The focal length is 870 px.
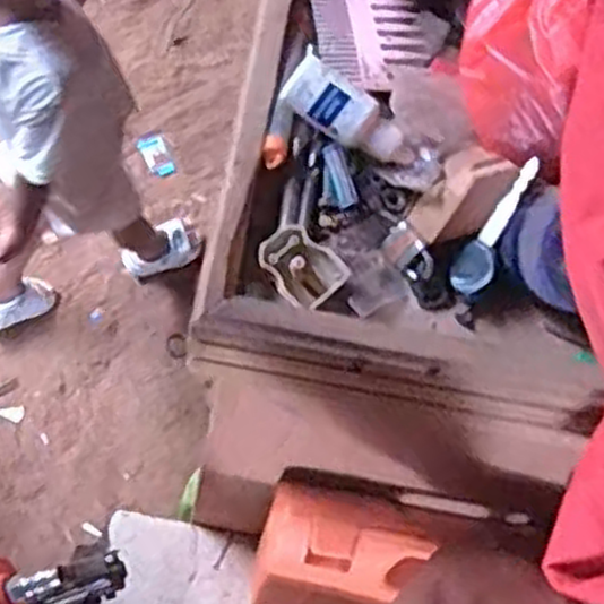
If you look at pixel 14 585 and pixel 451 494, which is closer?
pixel 14 585

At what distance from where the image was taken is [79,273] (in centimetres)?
162.0

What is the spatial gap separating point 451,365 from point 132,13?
5.372 feet

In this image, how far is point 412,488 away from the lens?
0.663m

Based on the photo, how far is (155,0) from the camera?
1.877 metres

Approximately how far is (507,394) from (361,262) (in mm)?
99

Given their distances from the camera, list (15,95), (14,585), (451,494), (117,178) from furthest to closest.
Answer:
(117,178)
(15,95)
(451,494)
(14,585)

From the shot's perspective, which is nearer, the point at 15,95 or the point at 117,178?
the point at 15,95

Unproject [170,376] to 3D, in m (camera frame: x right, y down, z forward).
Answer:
(-0.234, 0.128, 1.497)

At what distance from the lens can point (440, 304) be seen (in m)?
0.482

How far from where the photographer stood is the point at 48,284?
5.103 ft

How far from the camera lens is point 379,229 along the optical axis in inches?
19.24

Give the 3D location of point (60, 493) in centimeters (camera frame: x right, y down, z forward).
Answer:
(-39.4, 31.0, 137.6)

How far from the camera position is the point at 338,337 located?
1.427ft

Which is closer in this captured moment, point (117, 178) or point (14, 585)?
point (14, 585)

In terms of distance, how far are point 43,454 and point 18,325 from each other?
0.251m

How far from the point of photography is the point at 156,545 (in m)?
0.830

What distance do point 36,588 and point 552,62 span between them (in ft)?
1.230

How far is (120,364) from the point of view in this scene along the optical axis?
4.967 feet

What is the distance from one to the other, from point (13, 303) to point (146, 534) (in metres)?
0.799

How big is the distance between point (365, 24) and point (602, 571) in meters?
0.328

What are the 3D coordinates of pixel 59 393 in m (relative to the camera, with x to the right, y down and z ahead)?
(-0.427, 0.159, 1.478)

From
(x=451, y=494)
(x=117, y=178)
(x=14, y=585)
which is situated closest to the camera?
(x=14, y=585)
